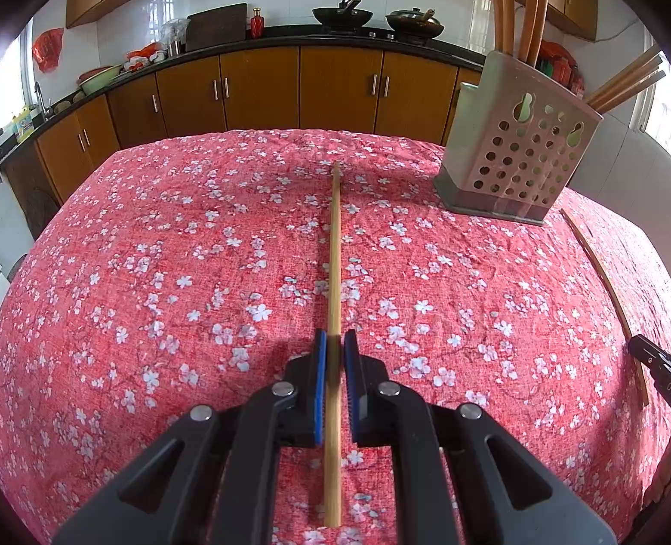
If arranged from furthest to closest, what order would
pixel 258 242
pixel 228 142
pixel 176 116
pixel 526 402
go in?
1. pixel 176 116
2. pixel 228 142
3. pixel 258 242
4. pixel 526 402

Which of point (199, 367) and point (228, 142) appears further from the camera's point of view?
point (228, 142)

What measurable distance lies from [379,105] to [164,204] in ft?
4.028

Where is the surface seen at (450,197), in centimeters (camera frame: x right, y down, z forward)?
(10.0, -6.5, 20.9)

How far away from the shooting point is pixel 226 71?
2.951 ft

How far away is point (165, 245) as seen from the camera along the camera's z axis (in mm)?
166

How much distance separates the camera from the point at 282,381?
0.263 ft

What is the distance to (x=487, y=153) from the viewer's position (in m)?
0.166

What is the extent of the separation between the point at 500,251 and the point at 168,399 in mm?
243

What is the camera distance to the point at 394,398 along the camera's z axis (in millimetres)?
73

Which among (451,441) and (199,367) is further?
(199,367)

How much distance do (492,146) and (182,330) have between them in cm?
24.4

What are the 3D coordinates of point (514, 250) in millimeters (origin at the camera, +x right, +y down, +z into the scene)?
(152, -18, 187)

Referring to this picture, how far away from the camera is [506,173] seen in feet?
0.581

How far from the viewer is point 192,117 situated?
106.0 centimetres

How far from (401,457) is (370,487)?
0.197ft

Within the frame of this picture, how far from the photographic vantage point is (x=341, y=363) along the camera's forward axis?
4.74 inches

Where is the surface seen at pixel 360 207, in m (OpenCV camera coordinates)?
(0.020, -0.051, 0.203)

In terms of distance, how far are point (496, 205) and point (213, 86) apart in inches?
52.97

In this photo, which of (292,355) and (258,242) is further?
(258,242)

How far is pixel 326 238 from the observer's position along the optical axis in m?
0.178

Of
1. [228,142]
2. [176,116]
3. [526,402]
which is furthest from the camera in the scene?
[176,116]

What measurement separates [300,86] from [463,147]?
1.163 m
